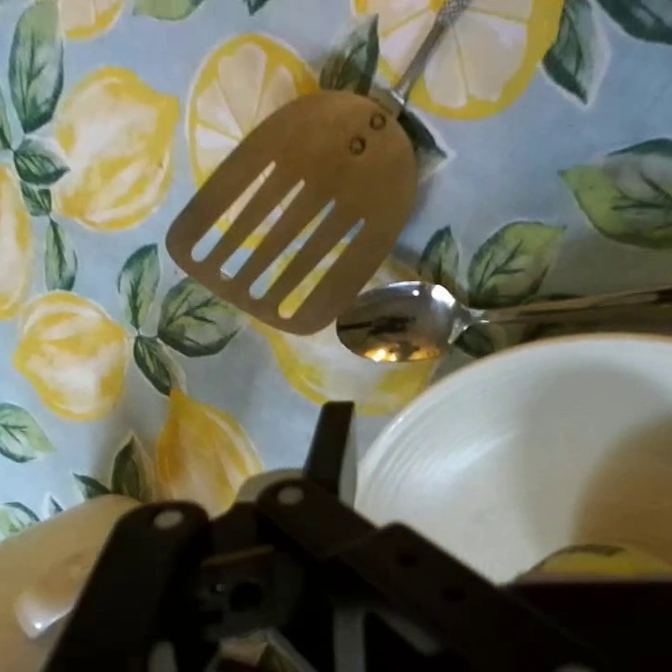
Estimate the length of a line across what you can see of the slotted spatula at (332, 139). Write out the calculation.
Physical size ≈ 5.7 cm
Opposite edges: (289, 104), (412, 205)
Apparent size = sqrt((412 - 289)^2 + (205 - 104)^2) = 159 px
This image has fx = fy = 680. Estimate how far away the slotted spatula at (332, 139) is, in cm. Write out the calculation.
Distance = focal length * physical size / apparent size = 680 * 5.7 / 159 = 24.4 cm
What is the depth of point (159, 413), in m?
0.324
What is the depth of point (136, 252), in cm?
30.9
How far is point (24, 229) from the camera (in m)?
0.337
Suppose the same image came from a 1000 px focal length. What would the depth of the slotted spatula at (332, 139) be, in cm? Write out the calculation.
Distance = focal length * physical size / apparent size = 1000 * 5.7 / 159 = 35.8 cm
